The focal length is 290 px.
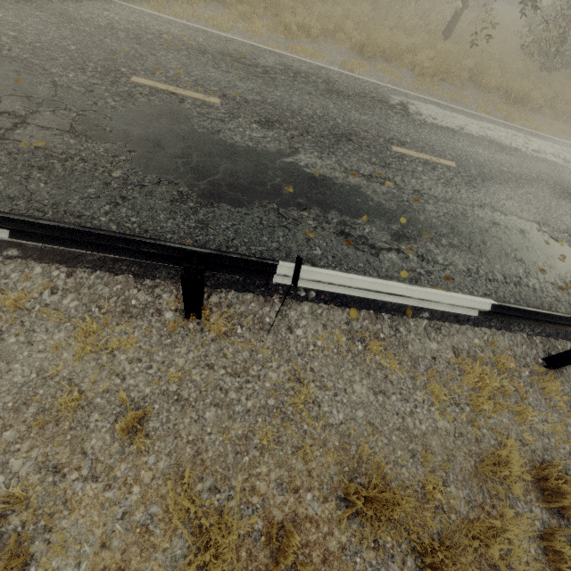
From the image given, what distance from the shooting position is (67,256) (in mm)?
3184

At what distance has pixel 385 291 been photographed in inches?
122

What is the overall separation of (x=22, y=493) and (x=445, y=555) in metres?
3.33

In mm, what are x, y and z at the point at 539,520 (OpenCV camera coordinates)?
(2674, 2477, 3008)

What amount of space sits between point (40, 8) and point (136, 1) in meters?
2.89

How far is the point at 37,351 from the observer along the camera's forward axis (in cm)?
273

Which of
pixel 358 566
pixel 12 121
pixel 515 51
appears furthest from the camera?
pixel 515 51

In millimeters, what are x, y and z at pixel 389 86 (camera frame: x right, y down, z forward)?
(2978, -5713, 8180)

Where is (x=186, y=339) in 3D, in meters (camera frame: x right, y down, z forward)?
(-1.09, 0.59, 3.12)

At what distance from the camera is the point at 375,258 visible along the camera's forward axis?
4227 mm

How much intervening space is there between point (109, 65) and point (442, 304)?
6706mm

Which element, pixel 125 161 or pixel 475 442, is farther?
pixel 125 161

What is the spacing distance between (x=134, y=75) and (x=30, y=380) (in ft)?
17.3

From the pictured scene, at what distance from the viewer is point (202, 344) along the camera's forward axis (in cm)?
314

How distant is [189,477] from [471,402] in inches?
130

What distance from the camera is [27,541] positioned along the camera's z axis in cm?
199

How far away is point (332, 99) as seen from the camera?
6.56 m

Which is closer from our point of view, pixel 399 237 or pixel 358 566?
pixel 358 566

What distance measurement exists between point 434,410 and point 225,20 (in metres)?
10.9

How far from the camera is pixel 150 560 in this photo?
2.17 m

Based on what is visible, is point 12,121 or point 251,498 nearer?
point 251,498

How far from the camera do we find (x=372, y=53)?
32.4 ft

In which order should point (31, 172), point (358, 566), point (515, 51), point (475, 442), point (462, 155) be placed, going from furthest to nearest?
point (515, 51) → point (462, 155) → point (31, 172) → point (475, 442) → point (358, 566)
